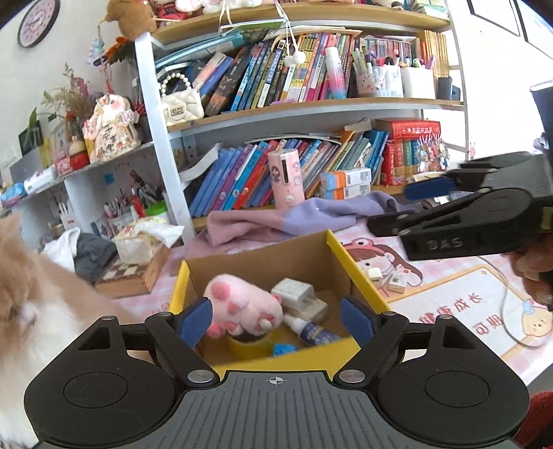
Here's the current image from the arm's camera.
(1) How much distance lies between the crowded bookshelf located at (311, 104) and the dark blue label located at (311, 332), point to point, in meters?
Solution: 0.538m
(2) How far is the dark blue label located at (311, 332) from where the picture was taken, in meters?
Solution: 0.329m
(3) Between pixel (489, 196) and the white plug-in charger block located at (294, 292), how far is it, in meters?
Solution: 0.300m
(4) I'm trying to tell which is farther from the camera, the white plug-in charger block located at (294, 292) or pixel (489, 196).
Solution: the white plug-in charger block located at (294, 292)
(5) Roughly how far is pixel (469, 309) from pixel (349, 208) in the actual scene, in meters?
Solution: 0.399m
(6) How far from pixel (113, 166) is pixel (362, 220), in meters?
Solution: 0.938m
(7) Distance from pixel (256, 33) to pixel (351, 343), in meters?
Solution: 0.710m
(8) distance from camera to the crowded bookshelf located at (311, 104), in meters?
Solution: 0.591m
